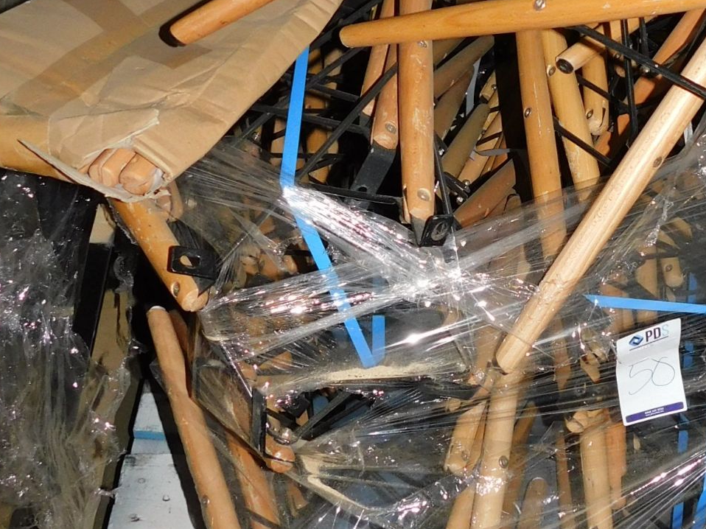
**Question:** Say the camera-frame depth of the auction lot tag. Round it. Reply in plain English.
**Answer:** The camera sees the auction lot tag at a depth of 1.3 metres.

